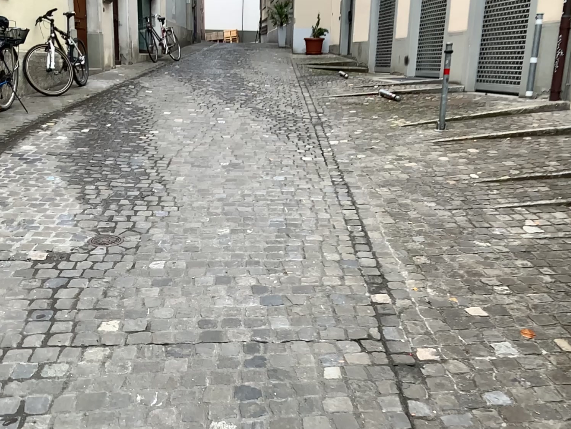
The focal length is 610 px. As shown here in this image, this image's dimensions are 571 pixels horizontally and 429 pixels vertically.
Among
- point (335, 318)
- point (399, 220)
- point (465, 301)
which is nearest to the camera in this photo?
point (335, 318)

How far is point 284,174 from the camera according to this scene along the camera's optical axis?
15.9 feet

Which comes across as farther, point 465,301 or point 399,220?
point 399,220

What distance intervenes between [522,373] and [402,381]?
483 millimetres

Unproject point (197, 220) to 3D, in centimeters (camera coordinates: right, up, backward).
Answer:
(-54, -4, -379)

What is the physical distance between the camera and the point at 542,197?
4.52 meters

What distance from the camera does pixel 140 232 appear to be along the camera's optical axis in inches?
141

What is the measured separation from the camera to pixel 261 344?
2.48 meters

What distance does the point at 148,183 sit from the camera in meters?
4.48

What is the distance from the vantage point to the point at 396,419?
2057 mm

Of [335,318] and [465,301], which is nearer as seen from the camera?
[335,318]

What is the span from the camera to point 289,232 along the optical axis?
3666 mm

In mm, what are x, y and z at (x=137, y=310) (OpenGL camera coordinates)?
(-662, -426, -2711)

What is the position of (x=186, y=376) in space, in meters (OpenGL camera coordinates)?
(-0.37, -0.60, -2.26)

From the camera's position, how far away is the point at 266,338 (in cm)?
252

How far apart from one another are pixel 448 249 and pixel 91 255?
1987 millimetres

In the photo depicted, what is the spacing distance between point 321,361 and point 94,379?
0.86 m

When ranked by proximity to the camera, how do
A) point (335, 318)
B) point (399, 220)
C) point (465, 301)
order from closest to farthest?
1. point (335, 318)
2. point (465, 301)
3. point (399, 220)

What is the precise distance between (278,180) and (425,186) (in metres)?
1.12

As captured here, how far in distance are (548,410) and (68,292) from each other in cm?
209

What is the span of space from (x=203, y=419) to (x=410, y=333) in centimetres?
101

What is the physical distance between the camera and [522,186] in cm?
479

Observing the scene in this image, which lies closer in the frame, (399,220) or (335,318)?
(335,318)
